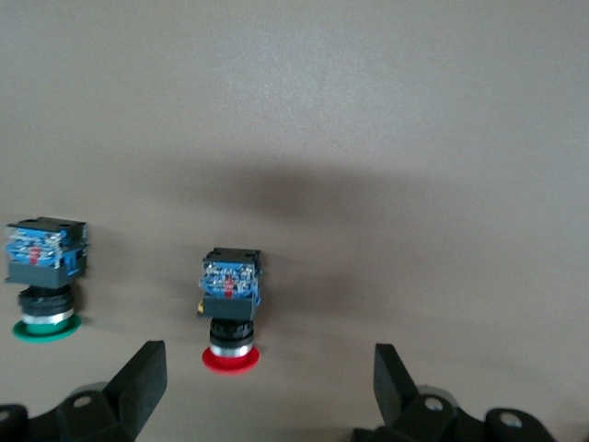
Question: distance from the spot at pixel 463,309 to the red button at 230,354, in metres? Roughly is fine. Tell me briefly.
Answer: Between the spot at pixel 463,309 and the red button at 230,354, the distance is 0.16 metres.

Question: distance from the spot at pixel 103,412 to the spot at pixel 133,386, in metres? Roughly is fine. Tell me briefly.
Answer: Between the spot at pixel 103,412 and the spot at pixel 133,386, the distance is 0.02 metres.

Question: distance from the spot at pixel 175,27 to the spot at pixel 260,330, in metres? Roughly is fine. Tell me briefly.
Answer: Between the spot at pixel 175,27 and the spot at pixel 260,330, the distance is 0.21 metres.

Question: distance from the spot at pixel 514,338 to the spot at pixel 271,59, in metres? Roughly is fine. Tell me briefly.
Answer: Between the spot at pixel 514,338 and the spot at pixel 271,59, the distance is 0.26 metres.

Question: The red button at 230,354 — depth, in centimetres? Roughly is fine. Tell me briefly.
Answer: From where the picture was taken, the red button at 230,354 is about 23 centimetres away.

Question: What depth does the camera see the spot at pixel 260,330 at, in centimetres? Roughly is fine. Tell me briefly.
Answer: The spot at pixel 260,330 has a depth from the camera of 26 centimetres.

